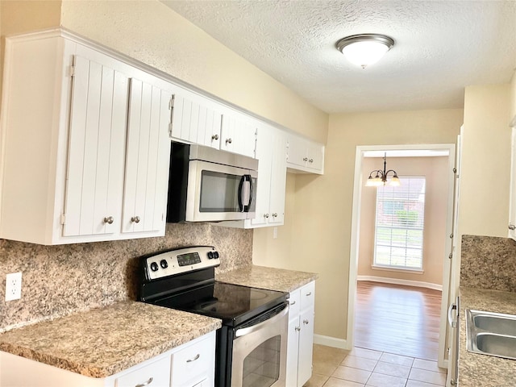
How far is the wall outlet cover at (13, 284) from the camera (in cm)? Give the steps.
Edge pixels: (13, 272), (12, 300)
Physical size ≈ 11.7 cm
Apparent size = √((13 - 12)² + (300 - 272)²) = 28 px
Focal length ≈ 420 px
Depth = focal length · physical size / apparent size = 420 · 11.7 / 28 = 175.5 cm
